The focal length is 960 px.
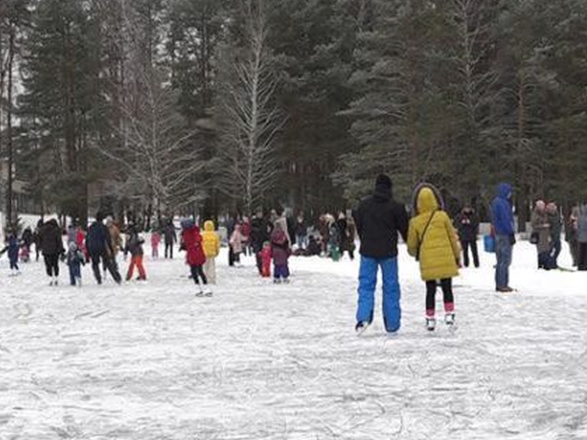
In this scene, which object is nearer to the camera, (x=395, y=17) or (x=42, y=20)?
(x=395, y=17)

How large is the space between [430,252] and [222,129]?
33.6 metres

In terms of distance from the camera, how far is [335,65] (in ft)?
149

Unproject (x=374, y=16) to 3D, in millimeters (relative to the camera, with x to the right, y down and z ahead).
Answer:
(3805, -9671, 46619)

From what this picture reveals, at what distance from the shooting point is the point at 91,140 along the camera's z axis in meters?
53.6

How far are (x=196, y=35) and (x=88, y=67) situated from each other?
6160mm

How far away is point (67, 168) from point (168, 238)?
18395 millimetres

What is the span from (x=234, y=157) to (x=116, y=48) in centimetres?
1431

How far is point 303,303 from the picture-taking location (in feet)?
47.8

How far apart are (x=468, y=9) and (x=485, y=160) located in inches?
237

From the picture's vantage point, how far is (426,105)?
3609 cm

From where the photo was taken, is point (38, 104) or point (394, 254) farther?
point (38, 104)

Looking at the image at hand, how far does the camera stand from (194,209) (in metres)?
49.8

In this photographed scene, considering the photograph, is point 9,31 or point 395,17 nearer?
point 395,17

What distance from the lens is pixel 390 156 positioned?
1538 inches

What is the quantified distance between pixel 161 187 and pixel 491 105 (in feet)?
46.7

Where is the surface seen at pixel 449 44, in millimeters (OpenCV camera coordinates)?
(5940, -6761, 38068)

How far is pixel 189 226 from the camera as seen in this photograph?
18636 mm

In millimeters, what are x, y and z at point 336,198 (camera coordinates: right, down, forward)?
(2238, -1125, 50725)

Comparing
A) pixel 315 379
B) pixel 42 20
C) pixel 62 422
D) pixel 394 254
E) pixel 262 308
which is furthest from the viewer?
pixel 42 20

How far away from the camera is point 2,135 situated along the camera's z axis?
51527 mm

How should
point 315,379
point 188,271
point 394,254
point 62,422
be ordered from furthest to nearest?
point 188,271, point 394,254, point 315,379, point 62,422

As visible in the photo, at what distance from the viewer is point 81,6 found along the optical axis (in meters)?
52.5
